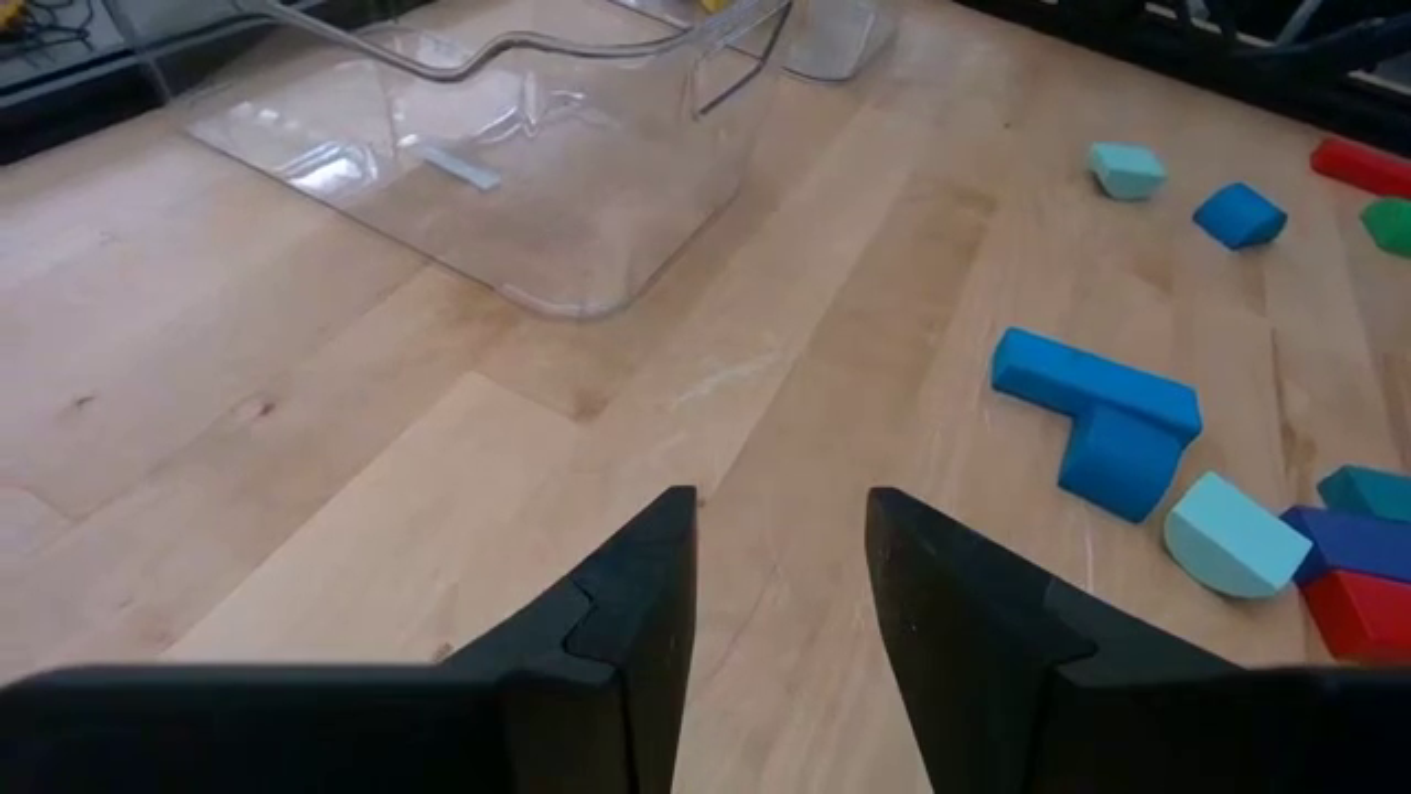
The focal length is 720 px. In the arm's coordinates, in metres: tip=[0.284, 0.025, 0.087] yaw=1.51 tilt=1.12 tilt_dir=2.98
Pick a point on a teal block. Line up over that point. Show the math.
Teal block: pixel (1231, 543)
Spot straight below the gripper: (676, 740)
Gap right in the image ≈ 0.170 m
Gap up in the image ≈ 0.061 m
Image right, in the arm's axes = (cos(yaw), sin(yaw)) = (cos(1.51), sin(1.51)) = (0.061, 0.998)
Image up, in the arm's axes = (-sin(yaw), cos(yaw)) = (-0.998, 0.061)
Move = gap right * image right + gap up * image up = 0.170 * (0.061, 0.998) + 0.061 * (-0.998, 0.061) = (-0.051, 0.173) m
Goal = tip + move = (0.284, 0.025) + (-0.051, 0.173) = (0.233, 0.198) m
Distance to move = sqrt((-0.051)^2 + 0.173^2) = 0.180 m
Lined up already (within 0.02 m)? 0.180 >= 0.02, so no
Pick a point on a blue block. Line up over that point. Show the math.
Blue block: pixel (1242, 219)
Spot straight below the gripper: (676, 740)
Gap right in the image ≈ 0.289 m
Gap up in the image ≈ 0.271 m
Image right, in the arm's axes = (cos(yaw), sin(yaw)) = (cos(1.51), sin(1.51)) = (0.061, 0.998)
Image up, in the arm's axes = (-sin(yaw), cos(yaw)) = (-0.998, 0.061)
Move = gap right * image right + gap up * image up = 0.289 * (0.061, 0.998) + 0.271 * (-0.998, 0.061) = (-0.253, 0.305) m
Goal = tip + move = (0.284, 0.025) + (-0.253, 0.305) = (0.031, 0.330) m
Distance to move = sqrt((-0.253)^2 + 0.305^2) = 0.396 m
Lined up already (within 0.02 m)? 0.396 >= 0.02, so no
